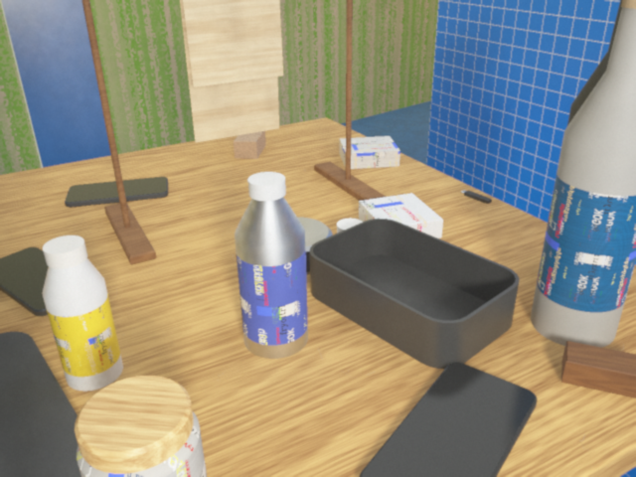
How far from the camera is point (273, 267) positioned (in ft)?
1.576

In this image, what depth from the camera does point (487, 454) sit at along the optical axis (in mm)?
414

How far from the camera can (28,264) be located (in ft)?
2.177

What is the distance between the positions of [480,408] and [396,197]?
0.367 metres

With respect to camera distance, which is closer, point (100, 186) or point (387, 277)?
point (387, 277)

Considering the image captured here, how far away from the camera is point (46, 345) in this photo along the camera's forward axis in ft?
1.792

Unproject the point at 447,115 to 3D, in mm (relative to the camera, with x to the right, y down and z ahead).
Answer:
(285, -269, 1291)

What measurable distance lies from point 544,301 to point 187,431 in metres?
0.362

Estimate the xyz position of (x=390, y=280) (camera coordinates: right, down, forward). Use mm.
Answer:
(77, 45, 631)

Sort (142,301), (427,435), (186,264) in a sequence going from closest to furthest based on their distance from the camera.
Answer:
(427,435) < (142,301) < (186,264)

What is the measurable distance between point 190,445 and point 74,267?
8.11 inches

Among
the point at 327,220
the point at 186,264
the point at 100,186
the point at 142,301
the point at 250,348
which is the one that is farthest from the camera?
the point at 100,186

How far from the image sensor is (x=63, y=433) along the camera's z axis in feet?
1.430

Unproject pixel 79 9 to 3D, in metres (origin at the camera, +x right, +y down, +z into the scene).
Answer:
(-0.930, -0.892, 2.289)

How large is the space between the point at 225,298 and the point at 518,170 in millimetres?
753

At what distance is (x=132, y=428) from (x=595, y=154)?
381 mm

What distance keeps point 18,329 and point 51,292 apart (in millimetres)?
152

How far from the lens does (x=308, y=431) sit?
0.447 m

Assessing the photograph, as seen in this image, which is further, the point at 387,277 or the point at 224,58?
the point at 224,58

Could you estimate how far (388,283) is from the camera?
62.6 centimetres

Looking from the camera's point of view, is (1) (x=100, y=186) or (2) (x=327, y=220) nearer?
(2) (x=327, y=220)

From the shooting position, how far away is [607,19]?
0.914 m

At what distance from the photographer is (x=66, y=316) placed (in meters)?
0.456
